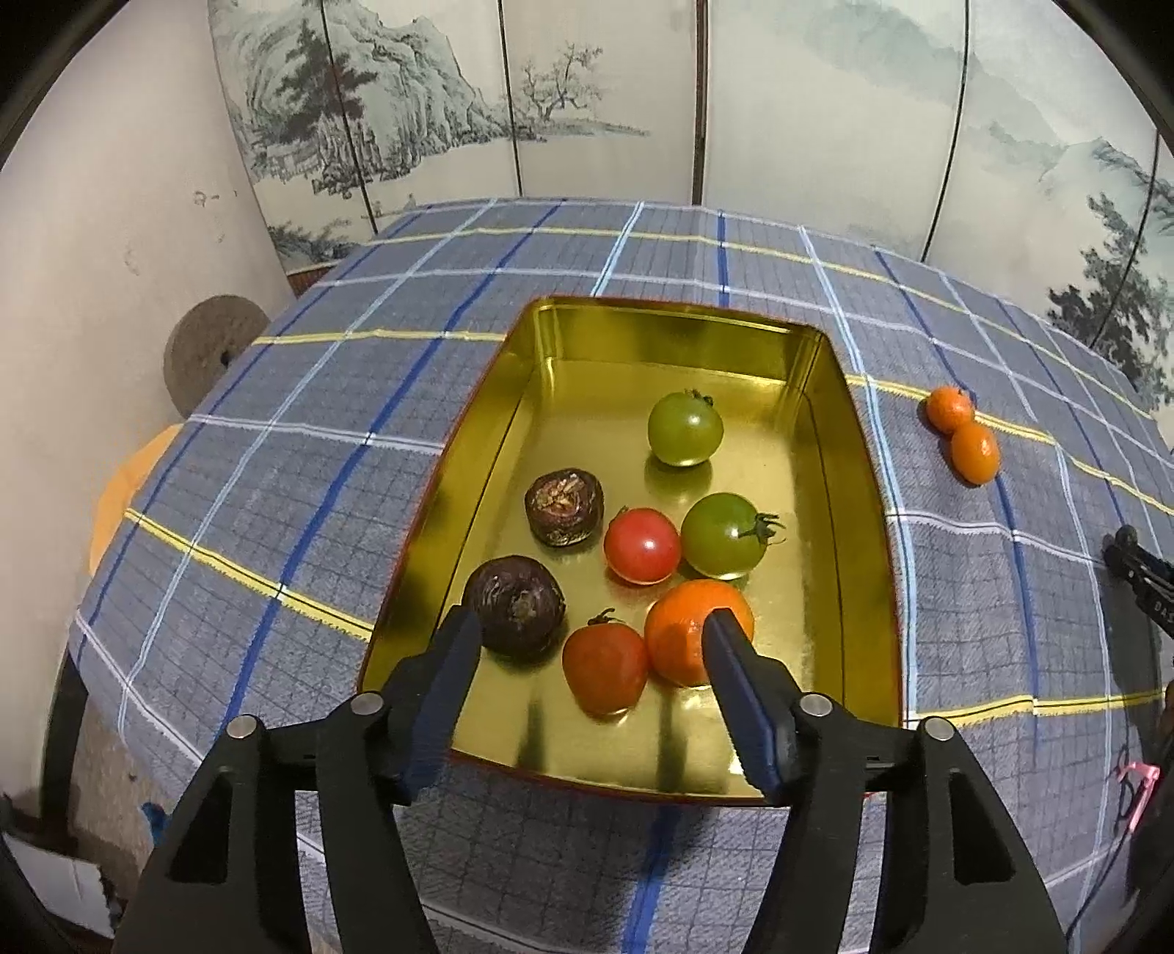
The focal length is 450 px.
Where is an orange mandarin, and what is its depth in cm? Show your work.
Position in the image: (687, 632)
Opposite edges: (654, 672), (732, 586)
Apparent size = sqrt((732 - 654)^2 + (672 - 586)^2) = 116 px
Actual size ≈ 4.1 cm
Distance from the camera = focal length * actual size / apparent size = 450 * 4.1 / 116 = 15.9 cm
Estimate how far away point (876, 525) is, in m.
0.15
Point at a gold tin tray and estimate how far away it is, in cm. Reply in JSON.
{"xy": [844, 456], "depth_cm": 18.9}
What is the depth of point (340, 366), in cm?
30.4
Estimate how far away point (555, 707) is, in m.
0.16
